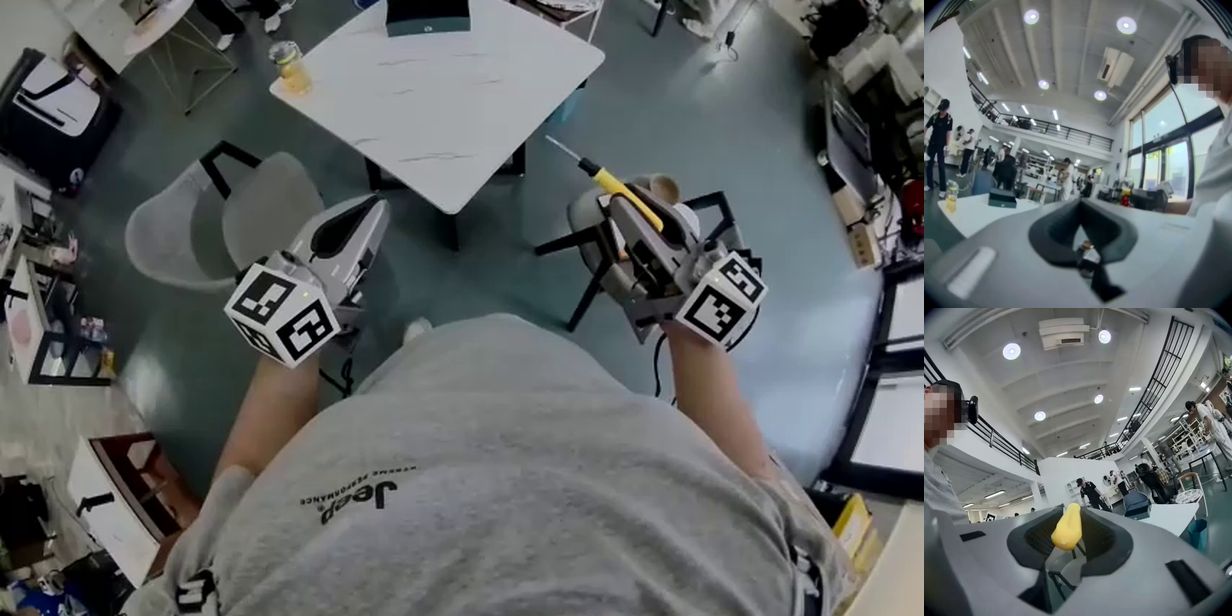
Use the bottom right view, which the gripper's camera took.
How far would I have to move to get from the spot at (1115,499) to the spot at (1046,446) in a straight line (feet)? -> My estimate is 21.2 feet.
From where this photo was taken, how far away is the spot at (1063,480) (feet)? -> That's 14.0 feet.
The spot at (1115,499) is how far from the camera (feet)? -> I'd estimate 13.0 feet.
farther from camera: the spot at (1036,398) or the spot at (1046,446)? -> It would be the spot at (1046,446).
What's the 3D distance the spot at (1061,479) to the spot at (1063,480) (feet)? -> Approximately 0.4 feet.
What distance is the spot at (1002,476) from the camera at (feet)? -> 7.0 feet.
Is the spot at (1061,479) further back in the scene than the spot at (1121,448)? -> No.
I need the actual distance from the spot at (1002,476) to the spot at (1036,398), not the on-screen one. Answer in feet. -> roughly 13.4 feet
